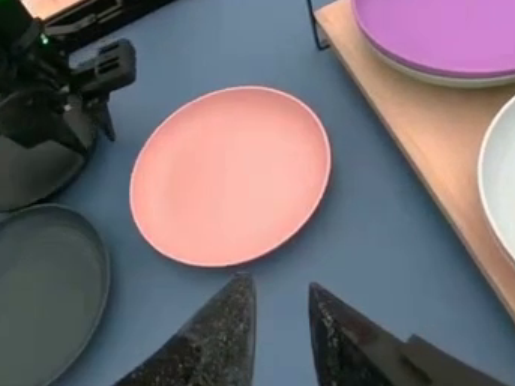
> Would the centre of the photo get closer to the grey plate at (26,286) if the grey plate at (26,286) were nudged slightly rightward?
yes
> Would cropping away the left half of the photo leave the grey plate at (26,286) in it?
no
